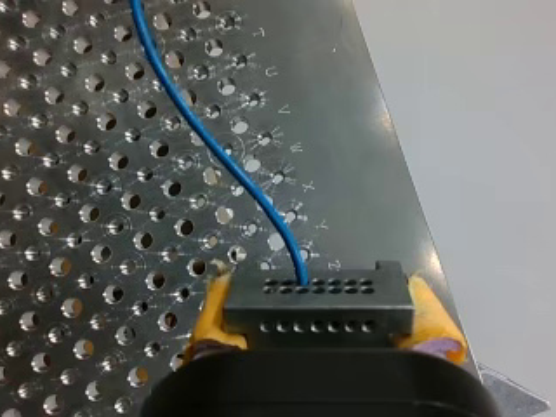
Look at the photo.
The spot at (157, 92) lies at roughly 261 millimetres from the camera.
The spot at (296, 82) is at a depth of 260 millimetres.
From where the picture was taken, the spot at (520, 46) is about 264 millimetres away.
As far as I can tell, the spot at (419, 242) is 250 millimetres from the camera.
The camera depth at the spot at (39, 370) is 248 millimetres.
Straight-line distance, the spot at (39, 370) to the spot at (157, 92): 141 millimetres.
In camera coordinates, the spot at (165, 202) has a depth of 254 millimetres.
The depth of the spot at (193, 287) is 250 millimetres.
